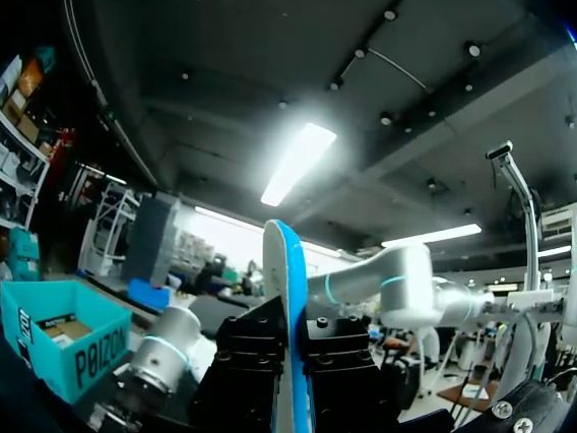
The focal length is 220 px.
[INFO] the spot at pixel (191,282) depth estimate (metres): 4.03
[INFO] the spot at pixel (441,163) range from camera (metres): 2.04
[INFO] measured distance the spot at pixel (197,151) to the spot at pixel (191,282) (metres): 2.61
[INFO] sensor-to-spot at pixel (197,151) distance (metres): 3.39
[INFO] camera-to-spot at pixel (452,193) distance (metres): 2.42
